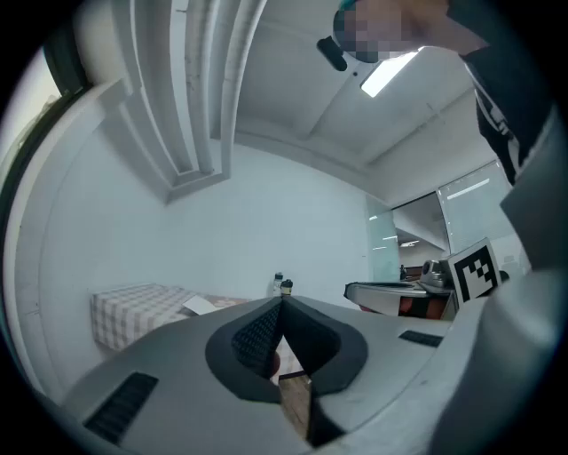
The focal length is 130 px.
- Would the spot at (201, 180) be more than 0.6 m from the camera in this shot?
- yes
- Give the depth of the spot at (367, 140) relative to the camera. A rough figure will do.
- 2.1 m
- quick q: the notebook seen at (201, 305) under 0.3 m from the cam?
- no
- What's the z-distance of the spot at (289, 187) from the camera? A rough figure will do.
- 1.5 m
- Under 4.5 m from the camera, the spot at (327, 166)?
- yes
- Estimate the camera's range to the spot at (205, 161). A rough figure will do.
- 1.0 m
